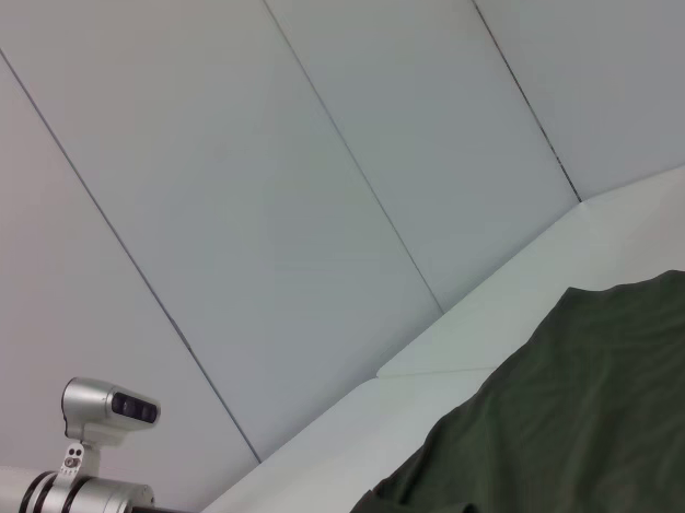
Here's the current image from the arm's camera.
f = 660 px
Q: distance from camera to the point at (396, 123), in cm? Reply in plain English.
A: 115.4 cm, roughly.
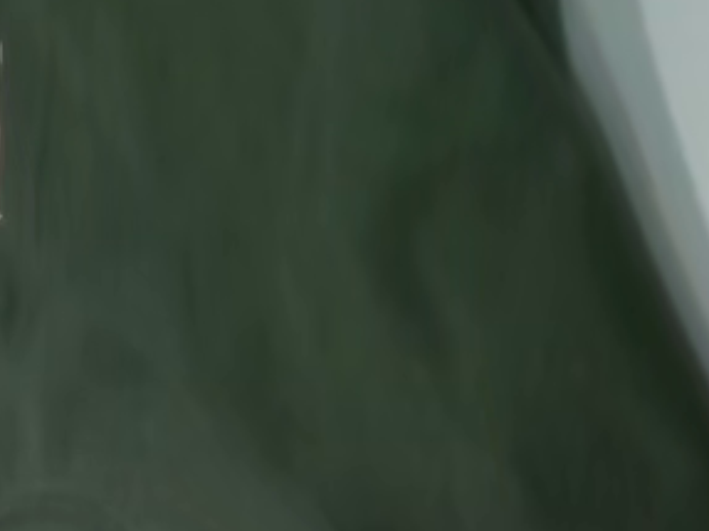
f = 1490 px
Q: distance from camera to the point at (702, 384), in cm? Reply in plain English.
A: 21.4 cm, roughly.
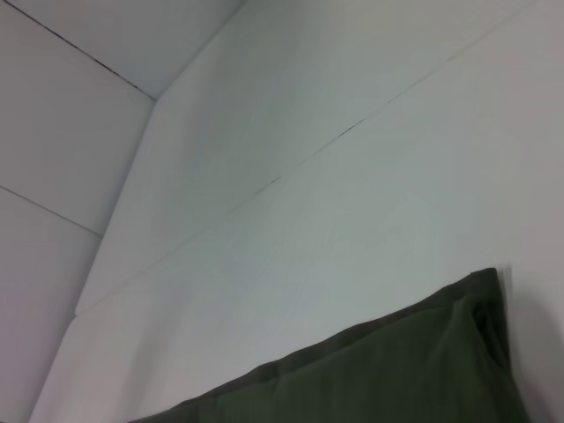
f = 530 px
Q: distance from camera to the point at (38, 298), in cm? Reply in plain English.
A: 100.2 cm, roughly.
